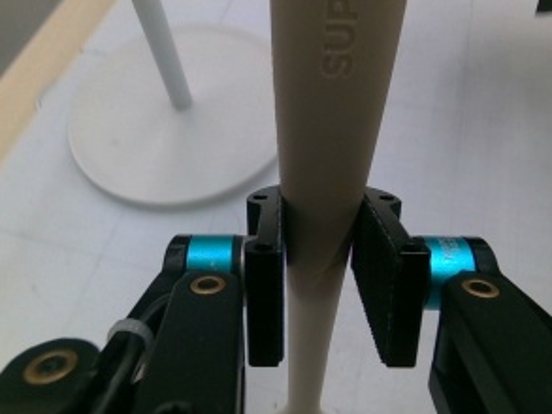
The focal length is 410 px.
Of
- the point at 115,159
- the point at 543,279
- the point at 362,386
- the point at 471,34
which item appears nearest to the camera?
the point at 362,386

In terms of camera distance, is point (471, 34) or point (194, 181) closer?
point (194, 181)

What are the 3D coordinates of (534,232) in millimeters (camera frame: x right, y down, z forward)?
(192, 19, 301)

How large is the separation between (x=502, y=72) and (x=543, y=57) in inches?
1.87

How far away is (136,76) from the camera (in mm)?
384

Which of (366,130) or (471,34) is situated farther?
(471,34)

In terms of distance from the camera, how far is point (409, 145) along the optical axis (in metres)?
0.342

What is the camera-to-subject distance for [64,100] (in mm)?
391

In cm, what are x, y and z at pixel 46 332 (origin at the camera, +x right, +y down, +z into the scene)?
(-16.2, 8.8, 28.9)

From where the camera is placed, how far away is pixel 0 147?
0.373 metres

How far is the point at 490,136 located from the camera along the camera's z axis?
0.342 metres

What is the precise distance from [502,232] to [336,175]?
26.8 centimetres

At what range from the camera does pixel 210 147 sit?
0.340 m

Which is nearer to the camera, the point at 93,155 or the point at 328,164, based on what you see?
the point at 328,164

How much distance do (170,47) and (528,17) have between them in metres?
0.358

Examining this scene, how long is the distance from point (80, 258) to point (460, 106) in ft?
1.123

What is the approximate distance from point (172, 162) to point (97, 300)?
0.119m

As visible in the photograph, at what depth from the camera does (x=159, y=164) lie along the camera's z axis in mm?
335

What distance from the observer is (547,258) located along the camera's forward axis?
29.1 cm

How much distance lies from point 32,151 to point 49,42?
16.6cm

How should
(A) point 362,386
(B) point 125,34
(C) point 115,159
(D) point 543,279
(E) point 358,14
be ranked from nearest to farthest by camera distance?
1. (E) point 358,14
2. (A) point 362,386
3. (D) point 543,279
4. (C) point 115,159
5. (B) point 125,34

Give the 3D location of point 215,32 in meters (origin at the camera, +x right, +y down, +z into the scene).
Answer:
(-0.060, -0.174, 0.405)

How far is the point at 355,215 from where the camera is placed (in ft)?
0.310
